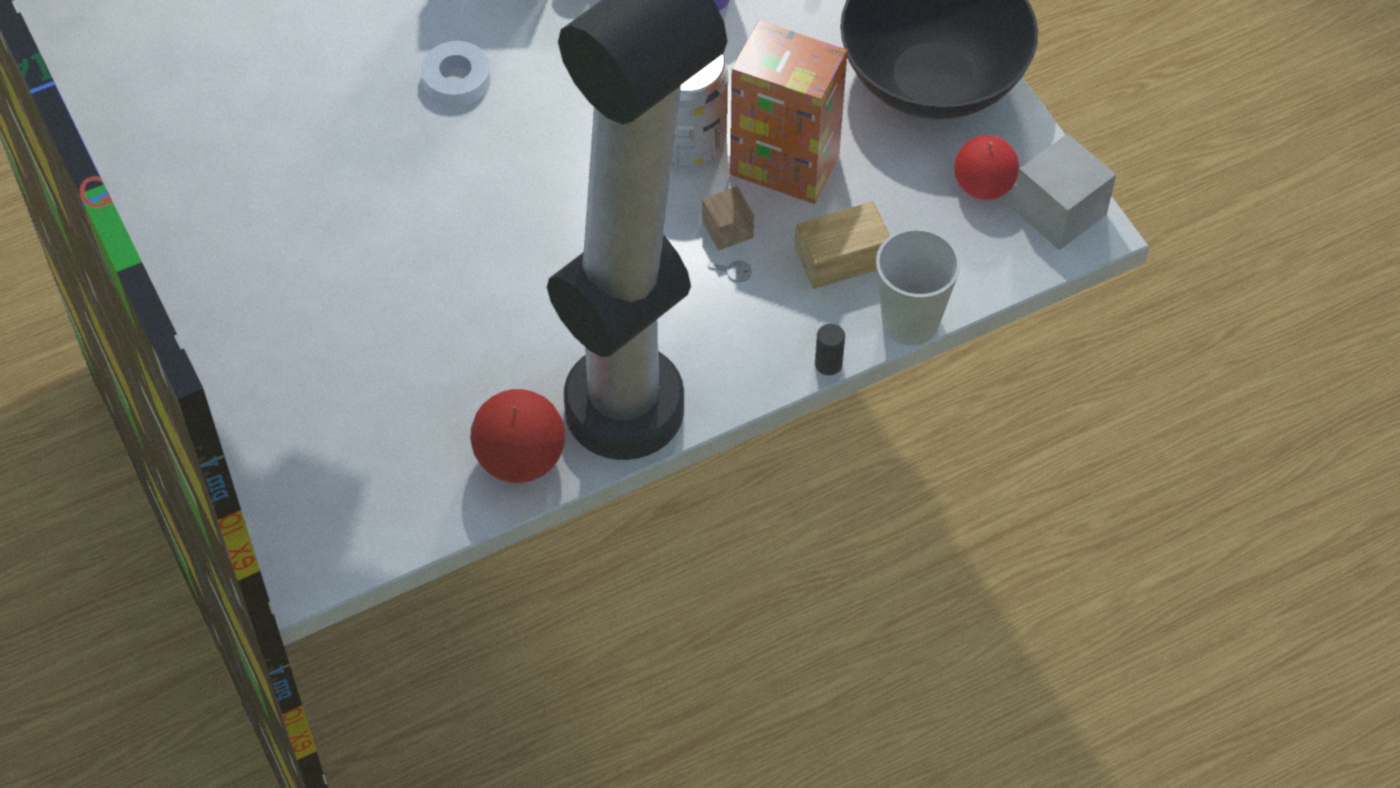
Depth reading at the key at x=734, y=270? It's about 236cm away.
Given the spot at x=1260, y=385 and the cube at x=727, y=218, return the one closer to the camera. The nearer one is the cube at x=727, y=218.
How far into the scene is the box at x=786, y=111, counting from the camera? Maybe 231cm.
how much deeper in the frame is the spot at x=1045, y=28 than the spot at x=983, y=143 Roughly 126cm farther from the camera.
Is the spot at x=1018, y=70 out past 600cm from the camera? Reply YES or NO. NO
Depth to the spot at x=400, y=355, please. I'd estimate 232cm.
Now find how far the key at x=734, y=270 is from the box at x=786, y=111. Estimated: 16cm.
